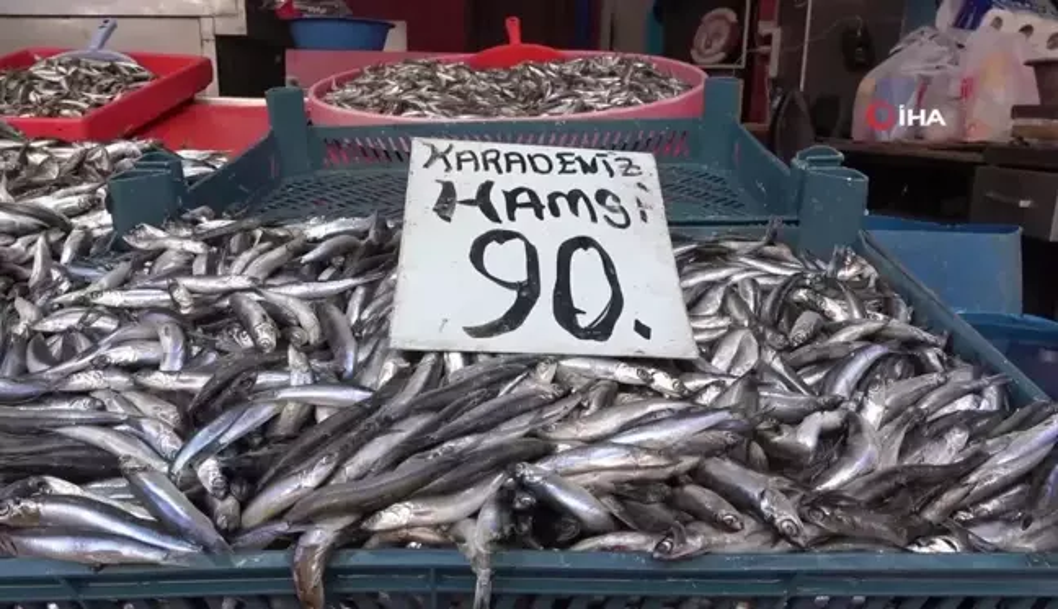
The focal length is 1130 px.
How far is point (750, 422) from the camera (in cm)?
45.2
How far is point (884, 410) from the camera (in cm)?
49.0
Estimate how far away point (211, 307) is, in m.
0.556
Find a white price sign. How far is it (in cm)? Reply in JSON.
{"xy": [537, 253], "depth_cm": 53.0}
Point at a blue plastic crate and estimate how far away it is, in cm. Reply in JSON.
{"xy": [377, 170], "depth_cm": 79.2}
